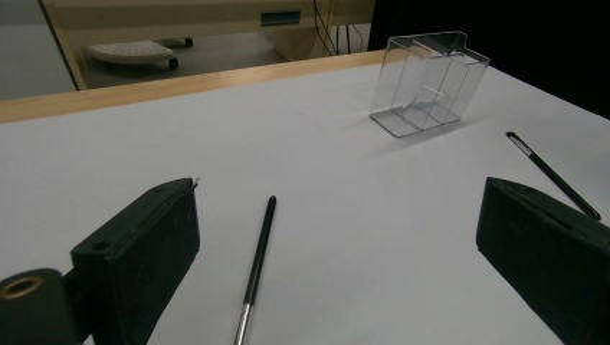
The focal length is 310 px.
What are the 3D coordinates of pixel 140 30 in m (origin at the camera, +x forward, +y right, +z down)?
(1.234, -0.653, -0.563)

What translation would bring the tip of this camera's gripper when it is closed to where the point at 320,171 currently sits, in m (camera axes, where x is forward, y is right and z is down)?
(0.201, 0.006, -0.007)

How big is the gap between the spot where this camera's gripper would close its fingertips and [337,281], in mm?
134

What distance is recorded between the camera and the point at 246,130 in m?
0.355

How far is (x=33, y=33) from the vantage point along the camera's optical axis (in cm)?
105.0

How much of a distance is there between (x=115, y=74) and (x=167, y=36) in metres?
0.535

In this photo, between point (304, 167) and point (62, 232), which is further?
point (304, 167)

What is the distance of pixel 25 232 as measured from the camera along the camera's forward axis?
0.741 ft

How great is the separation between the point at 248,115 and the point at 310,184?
5.31 inches

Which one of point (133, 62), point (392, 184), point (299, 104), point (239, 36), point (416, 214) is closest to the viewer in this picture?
point (416, 214)

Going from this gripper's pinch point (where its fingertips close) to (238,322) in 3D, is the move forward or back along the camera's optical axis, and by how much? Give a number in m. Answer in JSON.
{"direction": "forward", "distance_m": 0.082}

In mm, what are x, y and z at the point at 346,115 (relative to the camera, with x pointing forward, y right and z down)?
(403, 55, -72)

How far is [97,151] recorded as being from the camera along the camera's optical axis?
30.1 centimetres

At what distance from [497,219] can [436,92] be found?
0.307 metres

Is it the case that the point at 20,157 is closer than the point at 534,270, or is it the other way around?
the point at 534,270

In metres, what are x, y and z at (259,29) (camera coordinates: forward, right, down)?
(1.468, -0.209, -0.674)

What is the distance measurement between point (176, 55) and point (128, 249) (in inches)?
82.84

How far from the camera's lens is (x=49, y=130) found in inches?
12.49

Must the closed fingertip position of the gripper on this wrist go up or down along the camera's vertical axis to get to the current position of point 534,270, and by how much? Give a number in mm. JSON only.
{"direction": "down", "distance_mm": 17}

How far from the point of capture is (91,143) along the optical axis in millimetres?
309

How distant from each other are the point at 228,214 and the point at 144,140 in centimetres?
13.8

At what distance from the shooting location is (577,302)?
0.062 metres

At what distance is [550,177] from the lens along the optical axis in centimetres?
34.7

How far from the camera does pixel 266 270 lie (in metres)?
0.224

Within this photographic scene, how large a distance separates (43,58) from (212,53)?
0.985 m

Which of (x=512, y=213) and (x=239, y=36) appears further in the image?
(x=239, y=36)

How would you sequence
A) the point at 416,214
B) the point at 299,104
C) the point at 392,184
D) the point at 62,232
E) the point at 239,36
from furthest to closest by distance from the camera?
the point at 239,36 > the point at 299,104 > the point at 392,184 > the point at 416,214 > the point at 62,232
